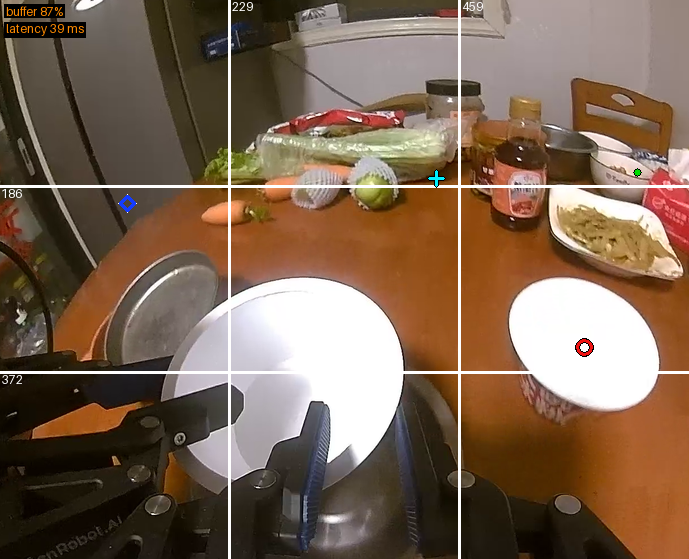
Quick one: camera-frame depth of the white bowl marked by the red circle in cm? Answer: about 17.9 centimetres
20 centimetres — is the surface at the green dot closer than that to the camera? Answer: nope
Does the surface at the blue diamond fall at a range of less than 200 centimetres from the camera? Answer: yep
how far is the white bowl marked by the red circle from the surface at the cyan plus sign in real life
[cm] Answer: about 37.6 centimetres
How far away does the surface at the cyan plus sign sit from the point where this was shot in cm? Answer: about 50.1 centimetres
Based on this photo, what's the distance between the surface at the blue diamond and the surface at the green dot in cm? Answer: about 146.5 centimetres
